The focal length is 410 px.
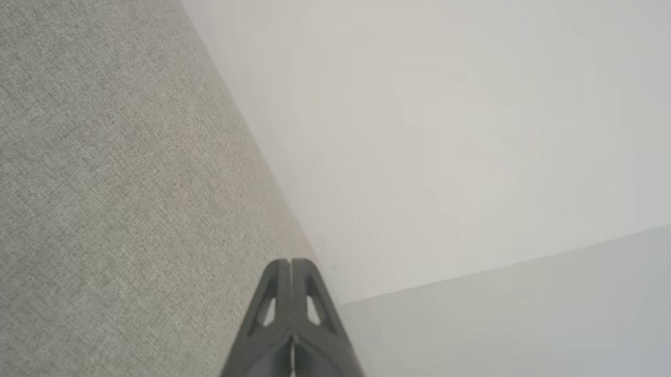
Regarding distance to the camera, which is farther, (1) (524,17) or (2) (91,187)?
(1) (524,17)

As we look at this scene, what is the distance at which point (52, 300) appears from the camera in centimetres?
15.3

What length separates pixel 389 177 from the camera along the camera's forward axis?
0.71 metres

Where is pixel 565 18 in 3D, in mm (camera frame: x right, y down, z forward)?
(290, -215, 563)

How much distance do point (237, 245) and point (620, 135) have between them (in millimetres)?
616

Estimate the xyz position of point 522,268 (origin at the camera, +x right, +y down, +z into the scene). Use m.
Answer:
(0.359, 0.155, 0.810)

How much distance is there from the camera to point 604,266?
80.4 cm

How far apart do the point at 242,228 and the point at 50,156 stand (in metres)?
0.17

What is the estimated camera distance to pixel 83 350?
0.16 m

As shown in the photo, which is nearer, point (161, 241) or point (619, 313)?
point (161, 241)

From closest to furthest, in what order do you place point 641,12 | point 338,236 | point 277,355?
point 277,355 → point 641,12 → point 338,236

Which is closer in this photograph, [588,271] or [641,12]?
[641,12]

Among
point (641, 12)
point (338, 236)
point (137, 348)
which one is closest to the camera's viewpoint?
point (137, 348)

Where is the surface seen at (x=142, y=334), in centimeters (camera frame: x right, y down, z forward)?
(-9.5, 7.2, 18.9)

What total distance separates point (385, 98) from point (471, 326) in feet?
1.77

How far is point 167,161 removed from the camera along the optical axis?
10.23 inches

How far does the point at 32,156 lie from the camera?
0.17 m

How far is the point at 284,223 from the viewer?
0.44m

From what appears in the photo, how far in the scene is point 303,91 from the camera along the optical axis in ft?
2.10

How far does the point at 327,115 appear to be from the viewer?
2.160ft

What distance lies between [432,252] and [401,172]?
7.22 inches

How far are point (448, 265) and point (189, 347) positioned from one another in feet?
2.19

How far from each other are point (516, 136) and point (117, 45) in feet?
1.95
